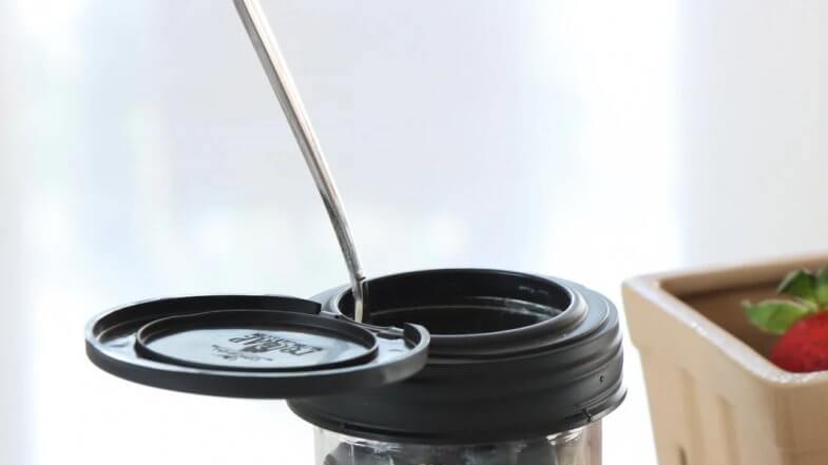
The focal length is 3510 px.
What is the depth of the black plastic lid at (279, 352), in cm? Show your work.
Opposite edges: (85, 346), (428, 346)
Actual size ≈ 8.6 cm
Size in pixels = 428 - 85 = 343 px
Depth = focal length · actual size / size in pixels = 3510 · 8.6 / 343 = 88.0 cm
